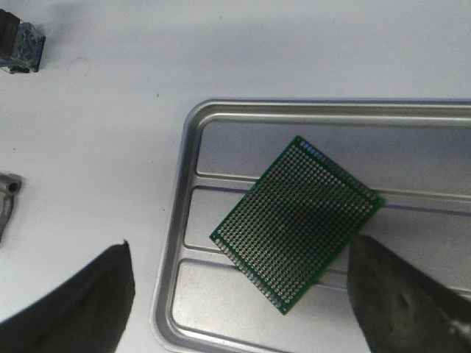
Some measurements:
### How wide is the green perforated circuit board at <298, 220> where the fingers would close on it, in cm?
8.1cm

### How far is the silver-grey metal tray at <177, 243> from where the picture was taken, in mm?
221mm

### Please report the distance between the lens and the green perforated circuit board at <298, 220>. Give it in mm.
204mm

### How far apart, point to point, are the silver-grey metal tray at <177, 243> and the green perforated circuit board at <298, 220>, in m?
0.075m

